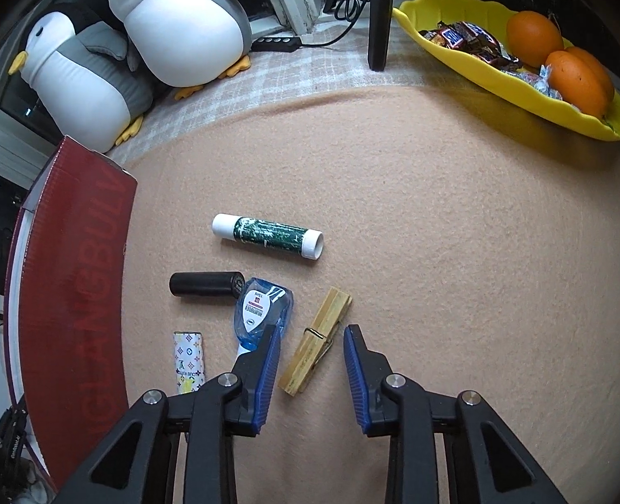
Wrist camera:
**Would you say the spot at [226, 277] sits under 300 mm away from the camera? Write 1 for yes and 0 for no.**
1

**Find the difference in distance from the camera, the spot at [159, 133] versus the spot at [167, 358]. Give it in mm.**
around 85 mm

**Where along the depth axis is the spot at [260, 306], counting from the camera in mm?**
around 127 mm

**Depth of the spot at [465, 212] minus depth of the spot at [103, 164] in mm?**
around -40 mm

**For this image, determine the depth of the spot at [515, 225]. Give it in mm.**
around 118 mm

